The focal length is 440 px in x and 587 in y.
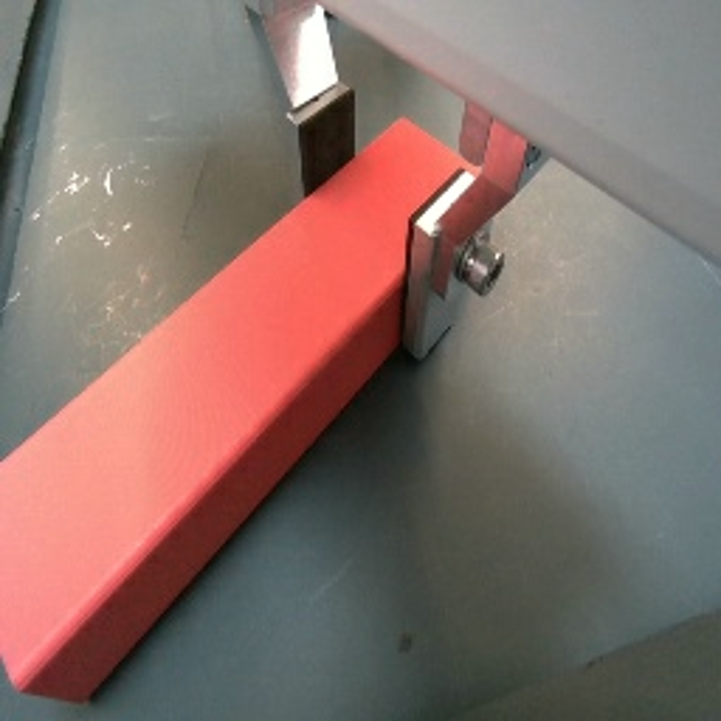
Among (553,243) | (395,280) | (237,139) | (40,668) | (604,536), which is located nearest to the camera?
(40,668)

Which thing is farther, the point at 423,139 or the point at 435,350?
the point at 423,139

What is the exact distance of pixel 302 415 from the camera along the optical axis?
12.7cm

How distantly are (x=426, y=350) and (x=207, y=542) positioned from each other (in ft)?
0.247

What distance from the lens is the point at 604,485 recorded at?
12.0 cm

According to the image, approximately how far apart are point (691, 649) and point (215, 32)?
27.4cm

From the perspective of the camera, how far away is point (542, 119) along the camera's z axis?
65 mm

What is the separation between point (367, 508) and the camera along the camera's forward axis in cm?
12.0

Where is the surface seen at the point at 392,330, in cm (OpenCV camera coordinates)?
(1.3, -0.7, 14.5)

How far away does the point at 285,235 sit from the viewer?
0.473 ft

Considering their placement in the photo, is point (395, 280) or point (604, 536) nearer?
point (604, 536)

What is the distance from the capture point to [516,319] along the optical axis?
146 mm

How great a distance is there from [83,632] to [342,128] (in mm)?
133

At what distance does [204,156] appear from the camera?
0.191m

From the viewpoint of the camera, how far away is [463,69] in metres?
0.070

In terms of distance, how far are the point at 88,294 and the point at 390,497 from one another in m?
0.122

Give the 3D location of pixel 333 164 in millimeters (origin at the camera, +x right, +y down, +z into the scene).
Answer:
(-7, -53, 159)

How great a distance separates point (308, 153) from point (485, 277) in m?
0.068

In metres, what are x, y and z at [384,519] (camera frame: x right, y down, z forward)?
(0.009, 0.032, 0.118)

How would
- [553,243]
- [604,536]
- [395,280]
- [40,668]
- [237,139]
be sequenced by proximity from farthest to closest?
[237,139] → [553,243] → [395,280] → [604,536] → [40,668]

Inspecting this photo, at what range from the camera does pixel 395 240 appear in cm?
14.1

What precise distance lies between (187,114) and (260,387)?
13.7 cm

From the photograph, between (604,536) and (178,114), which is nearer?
(604,536)
